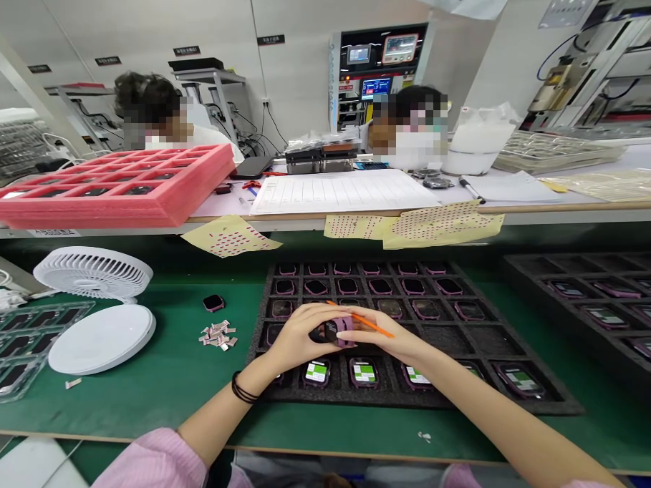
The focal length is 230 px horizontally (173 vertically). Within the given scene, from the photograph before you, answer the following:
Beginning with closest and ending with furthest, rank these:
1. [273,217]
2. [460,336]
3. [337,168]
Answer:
[273,217]
[460,336]
[337,168]

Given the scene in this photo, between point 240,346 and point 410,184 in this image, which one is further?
point 410,184

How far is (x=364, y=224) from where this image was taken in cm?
40.5

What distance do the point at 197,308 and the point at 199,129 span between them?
1062mm

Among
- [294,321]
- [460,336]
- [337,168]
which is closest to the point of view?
[294,321]

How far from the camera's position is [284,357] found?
294mm

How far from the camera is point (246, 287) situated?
1.696ft

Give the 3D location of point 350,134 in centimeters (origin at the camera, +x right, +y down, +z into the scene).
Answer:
(5.1, -31.2, 50.9)

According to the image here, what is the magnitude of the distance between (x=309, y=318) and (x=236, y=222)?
238 millimetres

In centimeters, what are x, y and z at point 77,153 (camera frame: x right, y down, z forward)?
(-66.9, -32.8, 53.5)

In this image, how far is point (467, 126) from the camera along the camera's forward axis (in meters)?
0.467

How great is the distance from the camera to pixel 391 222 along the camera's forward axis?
1.313 feet

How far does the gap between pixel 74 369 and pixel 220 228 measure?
1.304 feet

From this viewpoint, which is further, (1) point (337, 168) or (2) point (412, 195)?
(1) point (337, 168)

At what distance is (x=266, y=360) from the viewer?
292mm

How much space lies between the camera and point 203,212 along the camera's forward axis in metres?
0.385

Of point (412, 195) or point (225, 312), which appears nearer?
point (412, 195)

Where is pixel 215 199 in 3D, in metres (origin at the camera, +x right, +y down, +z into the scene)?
(-0.219, -0.117, 0.430)

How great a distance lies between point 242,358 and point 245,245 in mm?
266

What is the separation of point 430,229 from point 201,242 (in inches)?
16.54

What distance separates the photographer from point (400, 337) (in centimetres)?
29.7

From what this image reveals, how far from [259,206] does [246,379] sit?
337 millimetres

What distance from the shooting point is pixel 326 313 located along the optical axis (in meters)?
0.320
